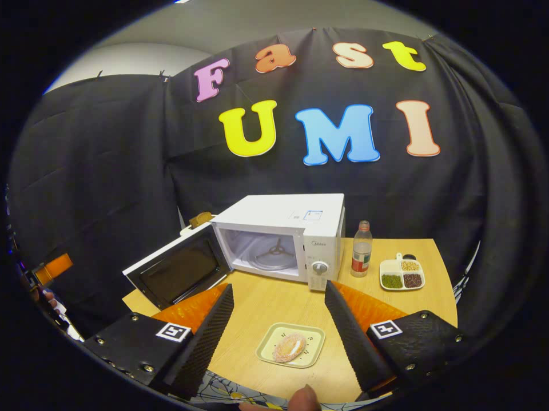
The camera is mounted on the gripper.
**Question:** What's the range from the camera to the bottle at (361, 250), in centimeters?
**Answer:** roughly 48.1cm

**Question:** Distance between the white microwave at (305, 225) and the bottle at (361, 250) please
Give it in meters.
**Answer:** roughly 0.201m

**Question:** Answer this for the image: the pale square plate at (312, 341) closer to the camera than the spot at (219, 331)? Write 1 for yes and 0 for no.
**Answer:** 0

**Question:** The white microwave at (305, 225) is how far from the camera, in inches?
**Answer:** roughly 18.2in

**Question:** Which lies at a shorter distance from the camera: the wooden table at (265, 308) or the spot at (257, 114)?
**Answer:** the wooden table at (265, 308)

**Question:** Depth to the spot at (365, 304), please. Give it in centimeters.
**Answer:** roughly 9.6cm

